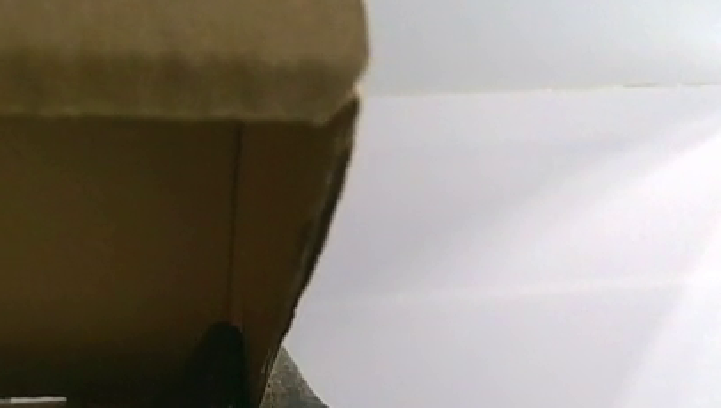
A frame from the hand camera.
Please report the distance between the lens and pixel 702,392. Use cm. Looks like 83.1 cm.
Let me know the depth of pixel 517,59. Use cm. It's 83.8 cm away.
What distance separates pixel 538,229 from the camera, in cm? I'd estimate 86.0 cm.
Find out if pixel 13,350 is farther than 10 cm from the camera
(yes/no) yes
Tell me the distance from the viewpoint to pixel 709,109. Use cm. Roughly 93.6 cm.
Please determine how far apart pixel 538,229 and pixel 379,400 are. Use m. Roughly 0.255 m in a straight line.
